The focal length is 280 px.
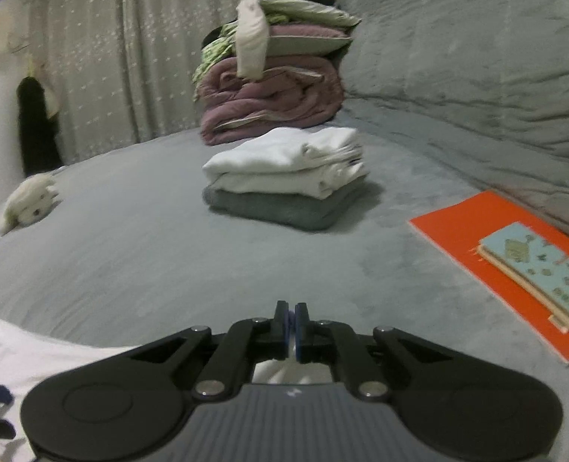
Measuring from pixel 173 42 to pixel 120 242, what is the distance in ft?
7.52

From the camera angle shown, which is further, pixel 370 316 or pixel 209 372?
pixel 370 316

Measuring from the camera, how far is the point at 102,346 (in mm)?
187

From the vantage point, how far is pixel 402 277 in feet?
0.73

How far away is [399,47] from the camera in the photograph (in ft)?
1.78

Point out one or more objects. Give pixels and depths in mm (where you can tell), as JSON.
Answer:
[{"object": "light blue booklet", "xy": [540, 269]}, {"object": "small white soft toy", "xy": [28, 198]}, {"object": "pale dotted curtain", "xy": [102, 68], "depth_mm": 1719}, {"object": "orange flat book", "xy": [455, 224], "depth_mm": 273}]

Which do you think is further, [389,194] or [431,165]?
[431,165]

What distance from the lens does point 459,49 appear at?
36.0cm

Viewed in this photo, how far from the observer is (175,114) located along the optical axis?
2.11 m

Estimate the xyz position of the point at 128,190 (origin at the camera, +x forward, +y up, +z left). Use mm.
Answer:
(571, 97, 362)

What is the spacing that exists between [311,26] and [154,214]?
82.4cm

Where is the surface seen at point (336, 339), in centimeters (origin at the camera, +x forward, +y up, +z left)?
(8.0, -3.3, -1.6)

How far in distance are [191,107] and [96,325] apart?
2312 mm

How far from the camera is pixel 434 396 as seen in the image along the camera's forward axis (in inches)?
1.88

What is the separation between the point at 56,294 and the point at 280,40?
894mm

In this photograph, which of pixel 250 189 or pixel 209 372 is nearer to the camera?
pixel 209 372

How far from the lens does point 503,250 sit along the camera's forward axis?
204 mm

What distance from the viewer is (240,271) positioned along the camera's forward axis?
0.862ft
